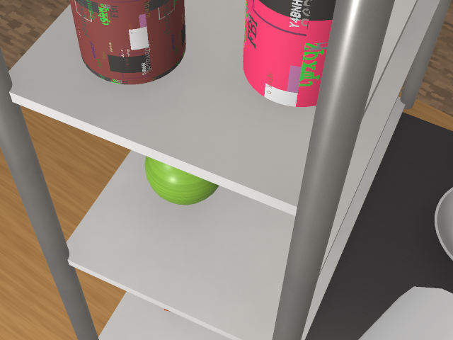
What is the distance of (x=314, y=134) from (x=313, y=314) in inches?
20.18

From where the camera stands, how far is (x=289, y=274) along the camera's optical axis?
0.412 metres

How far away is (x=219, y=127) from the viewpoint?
1.315 ft

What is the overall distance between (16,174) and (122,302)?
1.140 feet

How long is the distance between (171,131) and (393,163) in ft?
1.899

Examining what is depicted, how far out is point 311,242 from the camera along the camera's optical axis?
1.218 ft

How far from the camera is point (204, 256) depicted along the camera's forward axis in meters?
0.588

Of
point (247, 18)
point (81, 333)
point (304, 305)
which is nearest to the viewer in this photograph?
point (247, 18)

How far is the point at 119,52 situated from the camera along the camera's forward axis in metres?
0.390

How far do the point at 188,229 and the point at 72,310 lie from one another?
0.146 metres

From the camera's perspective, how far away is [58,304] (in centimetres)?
79.4

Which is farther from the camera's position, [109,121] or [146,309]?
[146,309]

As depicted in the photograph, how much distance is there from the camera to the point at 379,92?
0.701 m

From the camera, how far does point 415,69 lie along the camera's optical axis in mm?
915

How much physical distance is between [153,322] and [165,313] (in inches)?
0.67

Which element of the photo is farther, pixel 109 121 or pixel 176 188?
pixel 176 188

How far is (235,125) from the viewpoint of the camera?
0.402 meters

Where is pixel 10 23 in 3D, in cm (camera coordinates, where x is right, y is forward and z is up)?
(-64.4, 206.2, 43.7)

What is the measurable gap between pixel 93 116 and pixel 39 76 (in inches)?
1.87

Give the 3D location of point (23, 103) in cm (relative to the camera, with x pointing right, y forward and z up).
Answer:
(-12.2, 41.7, 4.0)

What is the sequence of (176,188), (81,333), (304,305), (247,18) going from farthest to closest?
(81,333)
(176,188)
(304,305)
(247,18)

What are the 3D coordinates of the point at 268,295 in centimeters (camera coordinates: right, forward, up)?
(3.4, 56.7, -10.3)
